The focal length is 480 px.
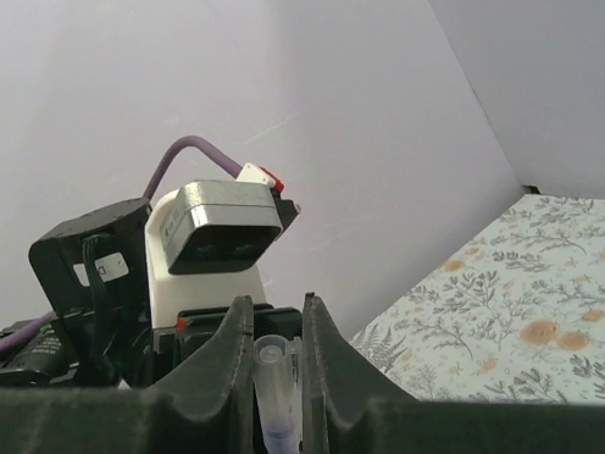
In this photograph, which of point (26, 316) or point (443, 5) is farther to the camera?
point (443, 5)

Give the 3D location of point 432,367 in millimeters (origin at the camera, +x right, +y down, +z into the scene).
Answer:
(153, 167, 564)

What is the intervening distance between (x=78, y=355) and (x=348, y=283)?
1.833 ft

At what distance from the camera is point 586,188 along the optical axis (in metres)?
0.69

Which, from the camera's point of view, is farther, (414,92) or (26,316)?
(414,92)

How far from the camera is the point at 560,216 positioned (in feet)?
2.21

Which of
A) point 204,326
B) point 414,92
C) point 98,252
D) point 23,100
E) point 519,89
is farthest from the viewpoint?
point 414,92

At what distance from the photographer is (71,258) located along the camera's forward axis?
9.90 inches

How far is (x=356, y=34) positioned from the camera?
749mm

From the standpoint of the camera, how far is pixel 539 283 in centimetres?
58.3

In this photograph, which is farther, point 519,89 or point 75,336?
point 519,89

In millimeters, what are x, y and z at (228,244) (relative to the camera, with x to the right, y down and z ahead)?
(-33, 8, 211)

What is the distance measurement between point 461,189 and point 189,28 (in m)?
0.51

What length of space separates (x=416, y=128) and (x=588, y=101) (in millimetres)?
257

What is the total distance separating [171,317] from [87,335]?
79 mm

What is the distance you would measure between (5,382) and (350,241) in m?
0.58

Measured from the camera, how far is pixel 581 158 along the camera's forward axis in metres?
0.66

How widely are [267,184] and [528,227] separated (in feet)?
1.90

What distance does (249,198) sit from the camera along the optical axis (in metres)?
0.21

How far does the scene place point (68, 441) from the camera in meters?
0.03

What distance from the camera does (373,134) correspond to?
0.78 metres

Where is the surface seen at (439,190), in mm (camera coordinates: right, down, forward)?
(233, -61, 829)

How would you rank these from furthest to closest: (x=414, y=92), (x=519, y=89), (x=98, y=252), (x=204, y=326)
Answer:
(x=414, y=92)
(x=519, y=89)
(x=98, y=252)
(x=204, y=326)
